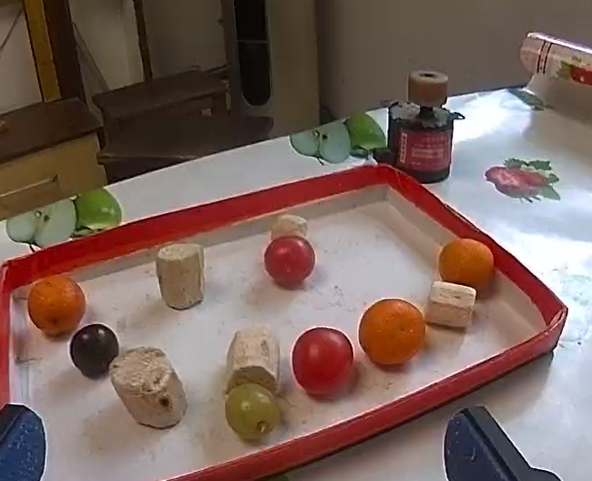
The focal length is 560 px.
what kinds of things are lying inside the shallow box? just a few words small round fruits and pale chunks
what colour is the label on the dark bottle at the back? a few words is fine mostly red
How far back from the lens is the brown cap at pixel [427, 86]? approx. 0.434 m
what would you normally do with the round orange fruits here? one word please eat
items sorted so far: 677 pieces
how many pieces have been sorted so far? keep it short 677 pieces
